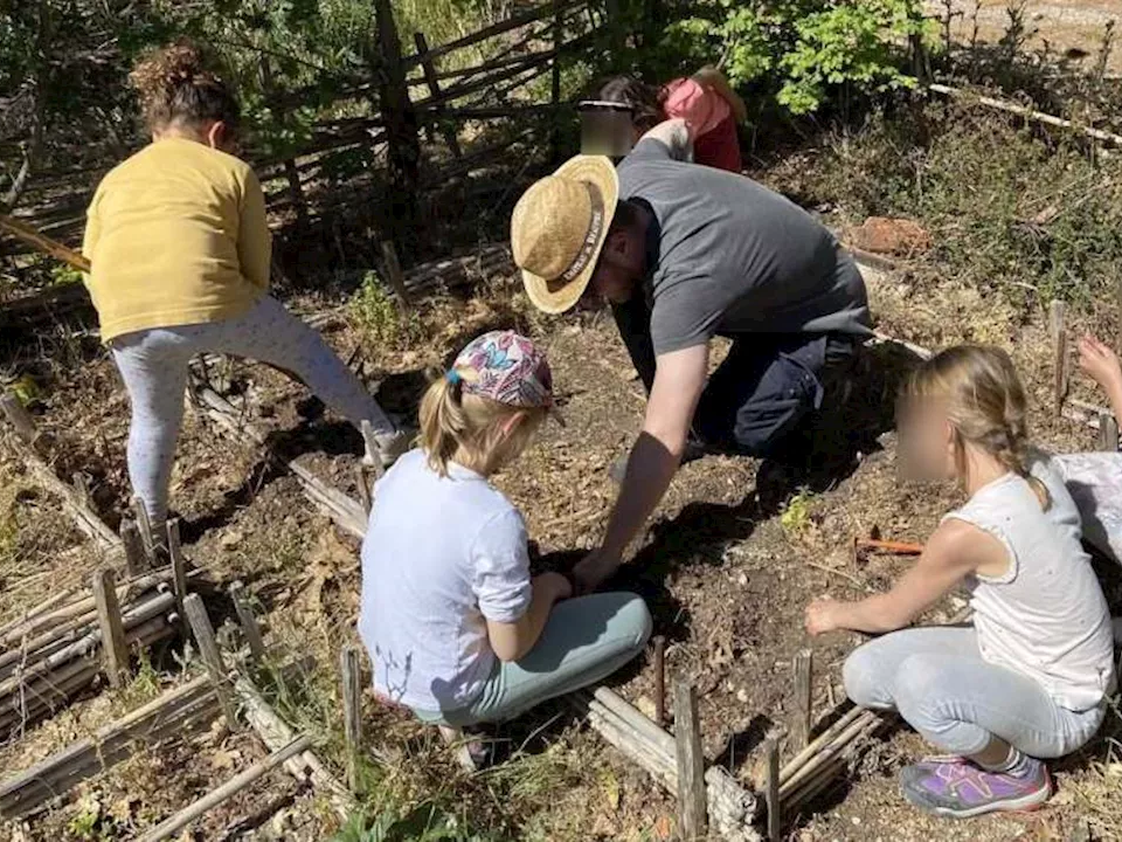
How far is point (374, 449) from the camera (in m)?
3.820
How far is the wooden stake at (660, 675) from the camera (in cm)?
302.0
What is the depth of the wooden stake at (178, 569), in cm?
342.2
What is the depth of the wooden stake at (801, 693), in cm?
281.4
